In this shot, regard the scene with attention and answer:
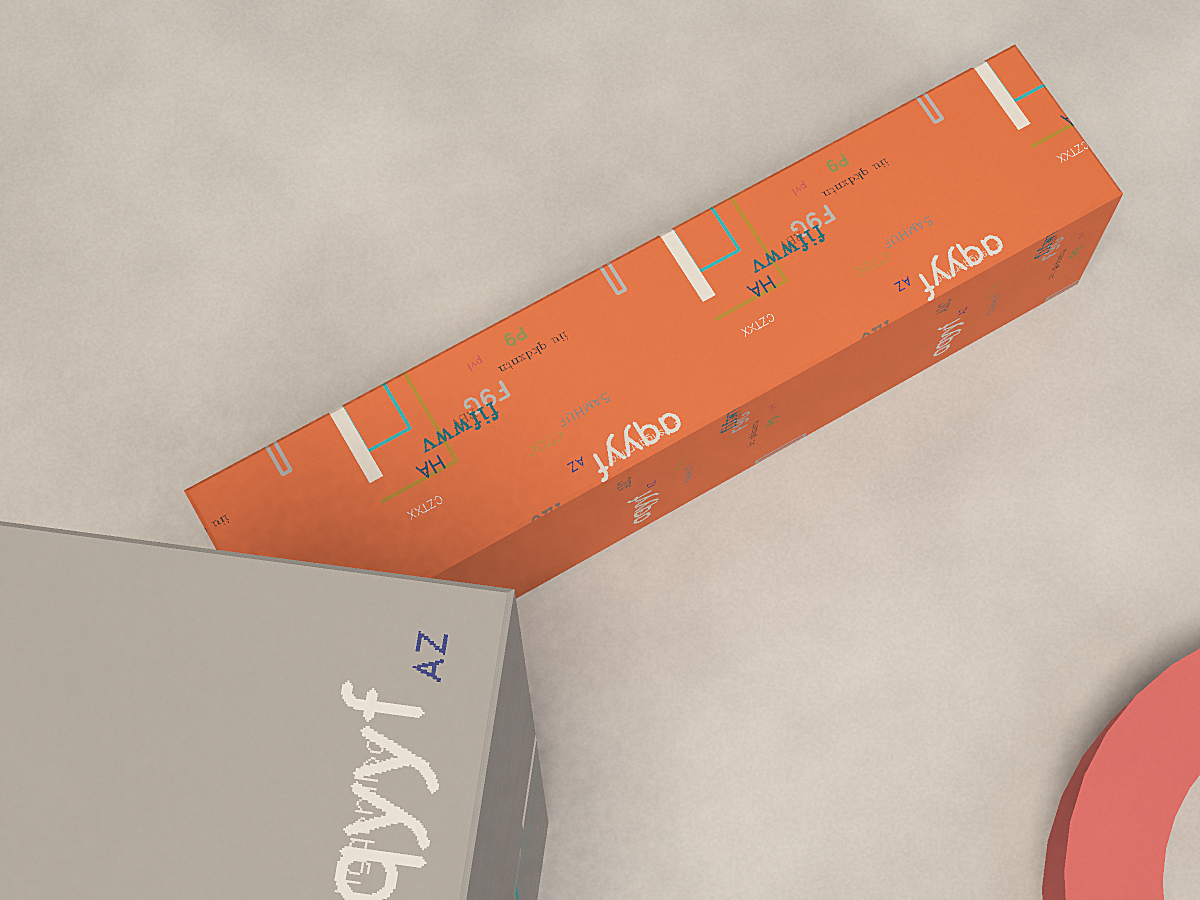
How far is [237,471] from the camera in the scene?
17.49 inches

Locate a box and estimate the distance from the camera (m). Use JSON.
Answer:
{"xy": [690, 349], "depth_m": 0.452}

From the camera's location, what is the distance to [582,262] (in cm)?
51.2

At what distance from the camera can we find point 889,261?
45.9 cm

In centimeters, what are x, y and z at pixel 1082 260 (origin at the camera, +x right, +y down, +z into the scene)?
(10.6, -4.2, 49.3)

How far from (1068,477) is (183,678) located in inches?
10.20

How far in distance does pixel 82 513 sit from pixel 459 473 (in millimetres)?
99

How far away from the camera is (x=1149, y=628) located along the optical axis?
484 millimetres

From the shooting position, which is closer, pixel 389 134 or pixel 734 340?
pixel 734 340

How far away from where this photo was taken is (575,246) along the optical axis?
1.684 ft

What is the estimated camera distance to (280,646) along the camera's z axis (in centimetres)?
29.2

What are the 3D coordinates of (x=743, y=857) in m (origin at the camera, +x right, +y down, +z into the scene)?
(0.030, 0.085, 0.468)

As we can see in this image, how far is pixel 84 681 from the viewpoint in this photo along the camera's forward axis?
0.29 meters

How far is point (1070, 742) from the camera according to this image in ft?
1.56

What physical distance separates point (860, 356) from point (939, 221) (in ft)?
0.10

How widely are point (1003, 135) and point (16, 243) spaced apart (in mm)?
223

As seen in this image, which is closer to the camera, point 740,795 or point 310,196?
point 740,795
